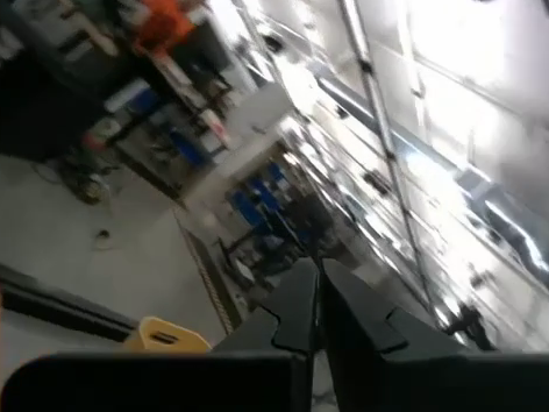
pixel (171, 274)-to-pixel (344, 219) depth gap: 2.28 m
distant one of pixel (419, 149), pixel (56, 170): Pixel (419, 149)
closer to camera (pixel (449, 97) vs pixel (318, 239)): Pixel (449, 97)
lens-to-pixel (78, 215) distance: 2.47 m
